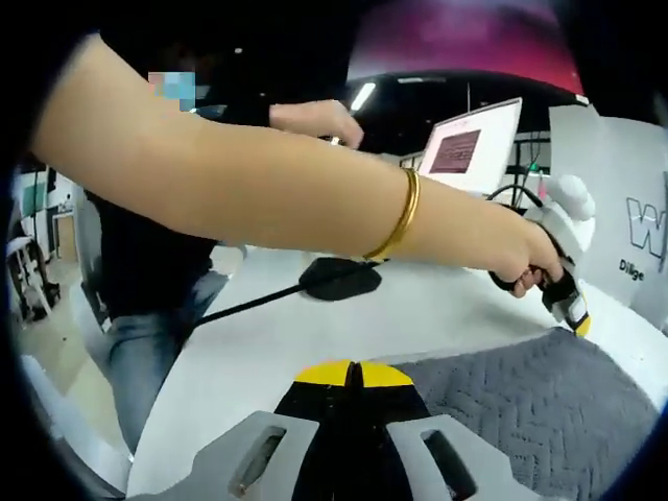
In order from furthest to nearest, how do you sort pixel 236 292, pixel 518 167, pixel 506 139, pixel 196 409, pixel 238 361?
pixel 518 167
pixel 506 139
pixel 236 292
pixel 238 361
pixel 196 409

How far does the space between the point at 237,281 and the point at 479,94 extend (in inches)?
150.32

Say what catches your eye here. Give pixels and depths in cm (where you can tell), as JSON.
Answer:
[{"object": "towel", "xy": [522, 407]}, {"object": "cable", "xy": [255, 303]}, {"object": "screen", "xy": [475, 146], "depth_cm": 37.6}]

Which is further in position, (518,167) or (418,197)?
(518,167)

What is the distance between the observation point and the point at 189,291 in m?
0.413

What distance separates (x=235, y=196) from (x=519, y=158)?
4.736m

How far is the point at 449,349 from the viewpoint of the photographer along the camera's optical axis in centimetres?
17.1

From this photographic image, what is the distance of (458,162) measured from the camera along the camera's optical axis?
431mm

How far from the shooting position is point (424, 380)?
0.130 metres

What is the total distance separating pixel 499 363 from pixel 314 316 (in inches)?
6.99

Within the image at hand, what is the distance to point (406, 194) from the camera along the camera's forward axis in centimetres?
12.8

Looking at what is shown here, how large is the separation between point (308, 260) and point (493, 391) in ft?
1.030

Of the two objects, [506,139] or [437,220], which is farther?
[506,139]

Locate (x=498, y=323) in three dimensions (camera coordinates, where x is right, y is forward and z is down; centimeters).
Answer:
(19.0, 21.9, 7.7)

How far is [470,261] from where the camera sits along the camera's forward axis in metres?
0.155

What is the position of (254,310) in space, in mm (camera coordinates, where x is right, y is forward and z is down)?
(-88, 197, 48)

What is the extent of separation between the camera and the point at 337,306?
229 mm

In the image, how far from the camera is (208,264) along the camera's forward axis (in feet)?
1.685
